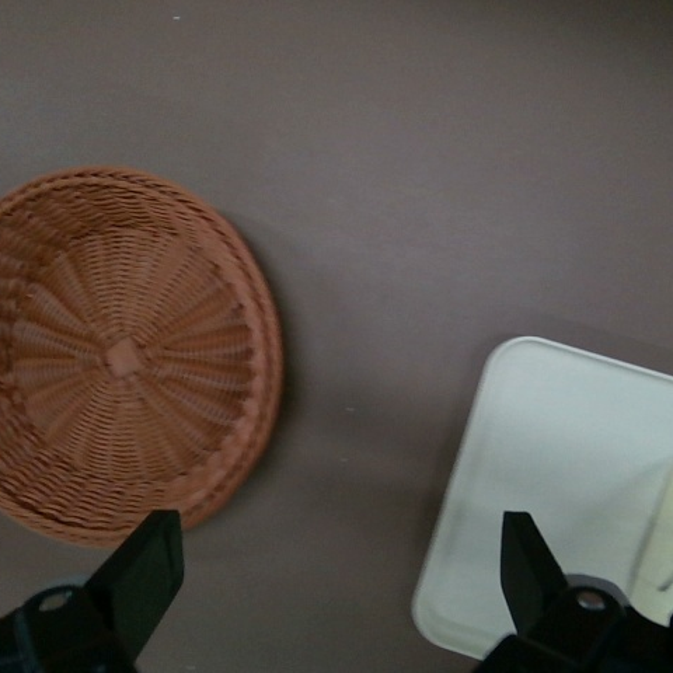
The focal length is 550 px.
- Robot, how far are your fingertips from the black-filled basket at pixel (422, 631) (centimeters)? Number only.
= Not in view.
